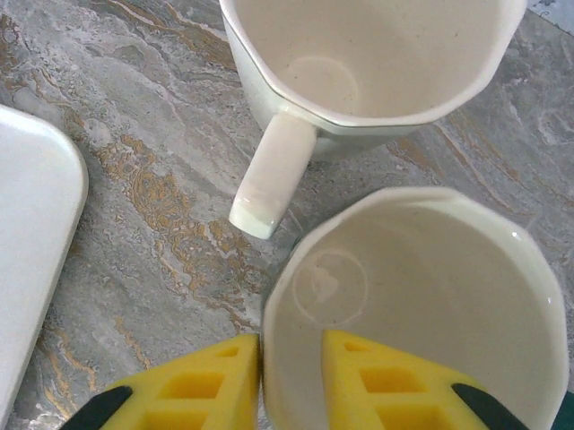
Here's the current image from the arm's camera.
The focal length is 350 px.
The forward distance from the fingertips along the approach axis to the white mug at pixel (359, 63) is 14 centimeters.
For pointing at the white mug at pixel (359, 63), the required shift in the wrist image is up.
To reach the white mug at pixel (359, 63), the hand has to go right.
